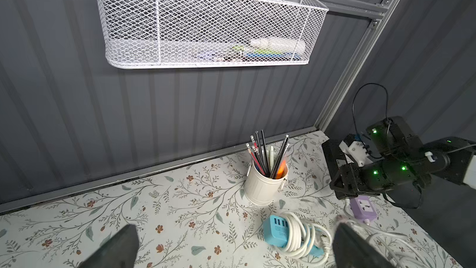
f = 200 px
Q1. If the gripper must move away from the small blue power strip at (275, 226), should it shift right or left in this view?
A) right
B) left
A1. B) left

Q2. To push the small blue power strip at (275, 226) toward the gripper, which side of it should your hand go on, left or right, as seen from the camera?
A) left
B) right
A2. B) right

